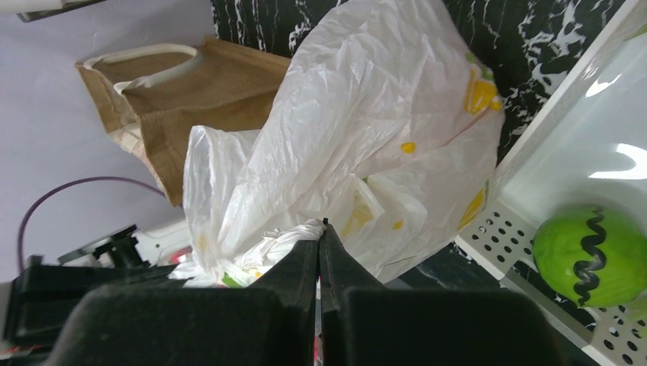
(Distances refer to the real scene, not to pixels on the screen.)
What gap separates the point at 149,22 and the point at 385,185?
631mm

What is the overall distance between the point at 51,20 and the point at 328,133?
600 mm

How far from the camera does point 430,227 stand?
0.21 meters

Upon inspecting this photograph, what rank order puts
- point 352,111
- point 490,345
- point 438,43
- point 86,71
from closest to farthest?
point 490,345
point 352,111
point 438,43
point 86,71

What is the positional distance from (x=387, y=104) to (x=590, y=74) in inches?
6.14

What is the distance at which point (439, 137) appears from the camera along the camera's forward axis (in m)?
0.23

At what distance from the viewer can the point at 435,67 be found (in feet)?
0.73

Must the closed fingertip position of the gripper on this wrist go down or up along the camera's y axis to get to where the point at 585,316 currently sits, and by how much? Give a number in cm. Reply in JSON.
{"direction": "down", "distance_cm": 9.8}

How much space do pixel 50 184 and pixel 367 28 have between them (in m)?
0.71

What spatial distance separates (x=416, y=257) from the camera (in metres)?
0.21

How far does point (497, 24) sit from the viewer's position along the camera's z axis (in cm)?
30.1

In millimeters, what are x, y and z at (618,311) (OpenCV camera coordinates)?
(268, 114, 299)

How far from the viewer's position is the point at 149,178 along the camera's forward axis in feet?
2.52

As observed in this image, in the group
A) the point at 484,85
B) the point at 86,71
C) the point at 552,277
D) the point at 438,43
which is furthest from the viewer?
the point at 86,71

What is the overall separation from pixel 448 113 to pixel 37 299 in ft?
1.14

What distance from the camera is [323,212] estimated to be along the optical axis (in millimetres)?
198

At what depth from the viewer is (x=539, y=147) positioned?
0.32 m

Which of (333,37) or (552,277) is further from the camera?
(552,277)

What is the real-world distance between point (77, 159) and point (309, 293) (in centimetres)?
75.5

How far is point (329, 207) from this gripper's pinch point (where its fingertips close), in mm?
52

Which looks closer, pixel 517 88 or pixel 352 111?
pixel 352 111

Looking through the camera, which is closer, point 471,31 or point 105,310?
point 105,310

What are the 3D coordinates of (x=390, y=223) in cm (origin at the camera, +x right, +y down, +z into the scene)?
(4.0, 2.2, 20.3)

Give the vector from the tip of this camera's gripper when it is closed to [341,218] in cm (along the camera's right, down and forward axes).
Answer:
(1.2, 0.0, 5.0)

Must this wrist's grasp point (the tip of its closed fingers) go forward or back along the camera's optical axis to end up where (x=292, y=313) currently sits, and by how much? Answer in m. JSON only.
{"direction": "back", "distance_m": 0.106}

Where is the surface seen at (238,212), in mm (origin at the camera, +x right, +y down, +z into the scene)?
(-50, 15, 191)

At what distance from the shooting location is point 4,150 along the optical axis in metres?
0.57
